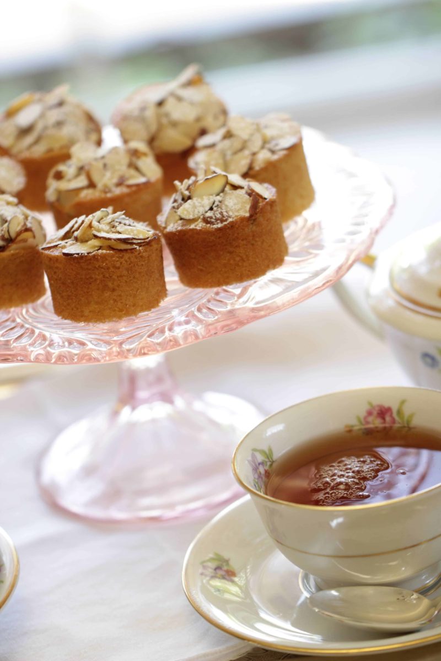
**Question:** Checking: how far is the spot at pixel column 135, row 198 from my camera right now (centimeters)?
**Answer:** Approximately 65.2 cm

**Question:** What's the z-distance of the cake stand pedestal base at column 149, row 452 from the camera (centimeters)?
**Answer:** Approximately 66.6 cm

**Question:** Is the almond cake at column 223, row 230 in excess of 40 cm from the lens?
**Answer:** Yes

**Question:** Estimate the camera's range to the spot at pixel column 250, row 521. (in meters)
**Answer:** Approximately 0.548 m

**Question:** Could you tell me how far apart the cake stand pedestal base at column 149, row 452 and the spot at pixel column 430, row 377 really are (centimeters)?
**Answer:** Approximately 15.5 cm

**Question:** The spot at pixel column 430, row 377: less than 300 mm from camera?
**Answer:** No

